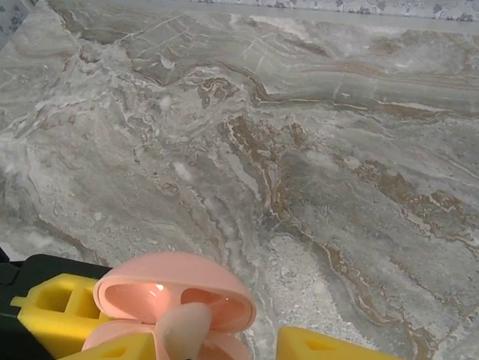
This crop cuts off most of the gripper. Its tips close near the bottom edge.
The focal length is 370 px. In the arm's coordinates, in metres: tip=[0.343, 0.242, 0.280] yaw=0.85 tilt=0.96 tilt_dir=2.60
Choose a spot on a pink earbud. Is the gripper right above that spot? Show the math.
Pink earbud: pixel (182, 341)
Going straight down, the gripper lands at: (240, 358)
Error right in the picture ≈ -0.012 m
Error up in the picture ≈ 0.003 m
Picture right, in the arm's axes = (cos(yaw), sin(yaw)) = (cos(0.85), sin(0.85)) = (0.660, 0.751)
Picture up, in the arm's axes = (-sin(yaw), cos(yaw)) = (-0.751, 0.660)
Move = error right × picture right + error up × picture up = -0.012 × (0.660, 0.751) + 0.003 × (-0.751, 0.660) = (-0.010, -0.007) m
Goal = tip + move = (0.343, 0.242) + (-0.010, -0.007) = (0.333, 0.235) m
Distance to move = √((-0.010)² + (-0.007)²) = 0.012 m
Lined up (within 0.02 m)? 0.012 < 0.02, so yes
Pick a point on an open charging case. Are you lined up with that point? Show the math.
Open charging case: pixel (177, 277)
Going straight down, the gripper lands at: (240, 358)
Error right in the picture ≈ -0.012 m
Error up in the picture ≈ 0.020 m
Picture right, in the arm's axes = (cos(yaw), sin(yaw)) = (cos(0.85), sin(0.85)) = (0.660, 0.751)
Picture up, in the arm's axes = (-sin(yaw), cos(yaw)) = (-0.751, 0.660)
Move = error right × picture right + error up × picture up = -0.012 × (0.660, 0.751) + 0.020 × (-0.751, 0.660) = (-0.023, 0.004) m
Goal = tip + move = (0.343, 0.242) + (-0.023, 0.004) = (0.320, 0.246) m
Distance to move = √((-0.023)² + 0.004²) = 0.023 m
Lined up (within 0.02 m)? 0.023 ≥ 0.02, so no
